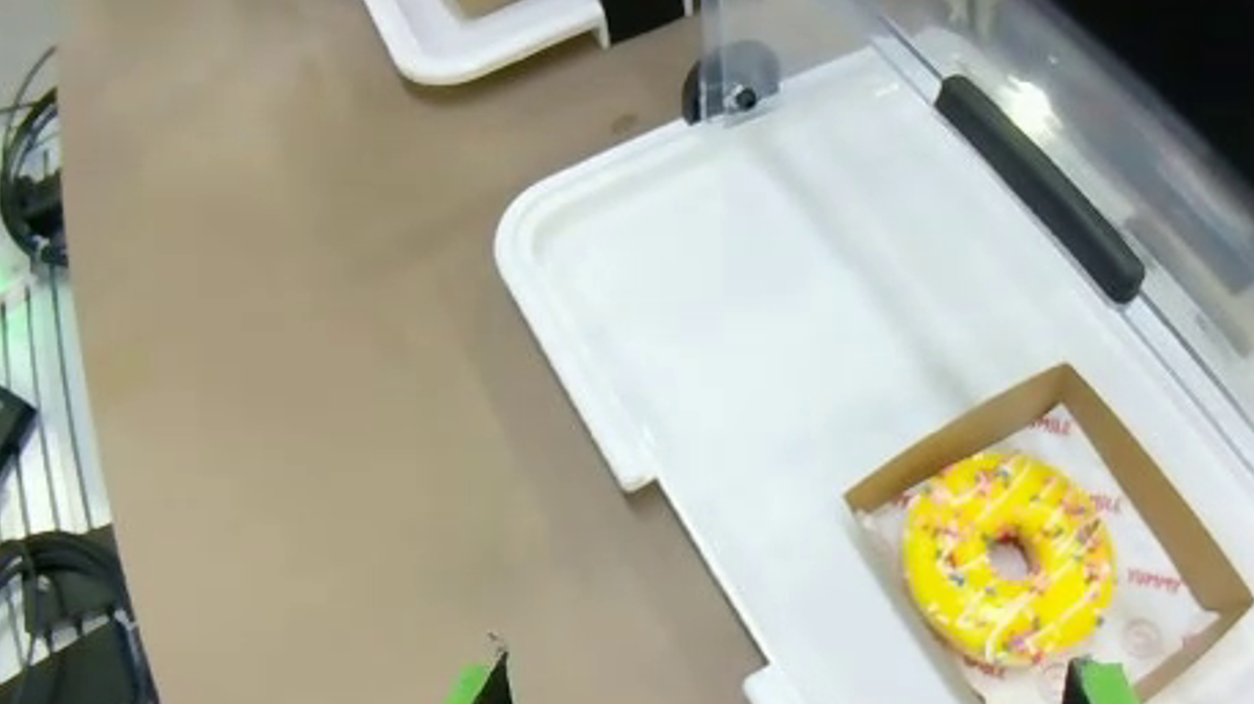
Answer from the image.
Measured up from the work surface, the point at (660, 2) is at 19 mm.
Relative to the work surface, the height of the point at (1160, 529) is 17 mm.
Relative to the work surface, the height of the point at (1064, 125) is 186 mm.
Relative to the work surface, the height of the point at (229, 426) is 0 mm.
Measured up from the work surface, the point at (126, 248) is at 0 mm.
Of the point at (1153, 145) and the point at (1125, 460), the point at (1125, 460) is lower.
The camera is 423 mm above the work surface.
